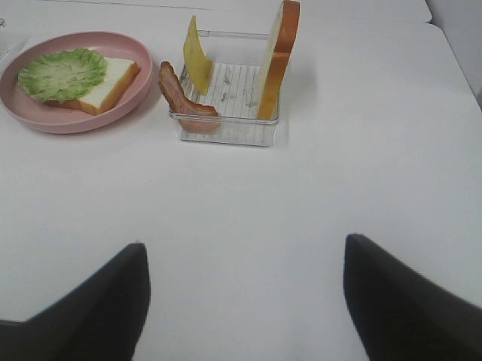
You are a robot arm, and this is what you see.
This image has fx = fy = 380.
Input: my fingertips and the bread slice at pixel (101,99): how far apart? Round it. Spell it out.
Output: forty-three centimetres
